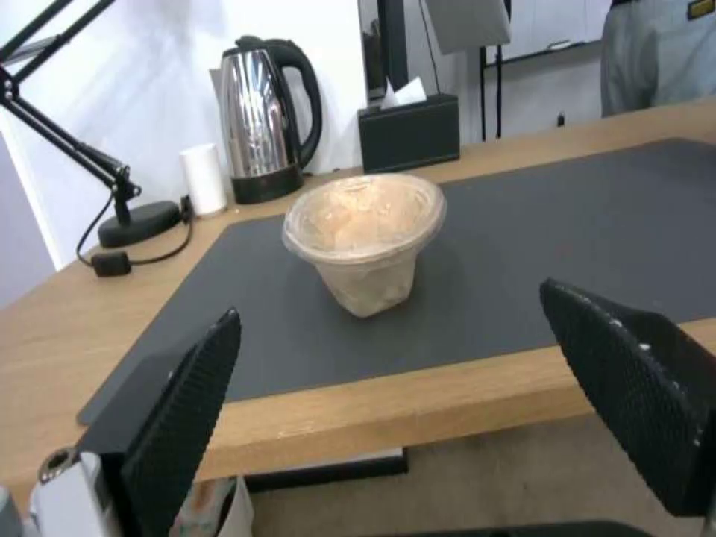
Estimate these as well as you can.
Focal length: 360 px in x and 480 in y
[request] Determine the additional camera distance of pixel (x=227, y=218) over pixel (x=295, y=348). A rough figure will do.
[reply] 377 mm
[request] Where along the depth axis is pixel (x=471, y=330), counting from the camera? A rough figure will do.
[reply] 279 mm
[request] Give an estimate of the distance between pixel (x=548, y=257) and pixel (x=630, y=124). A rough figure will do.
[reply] 576 mm
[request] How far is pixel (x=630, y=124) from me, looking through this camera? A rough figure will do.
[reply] 731 mm
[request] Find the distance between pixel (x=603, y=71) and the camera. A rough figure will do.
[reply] 1105 mm
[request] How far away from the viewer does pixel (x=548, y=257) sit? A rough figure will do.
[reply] 349 mm
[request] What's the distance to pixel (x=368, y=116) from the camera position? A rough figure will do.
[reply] 710 mm
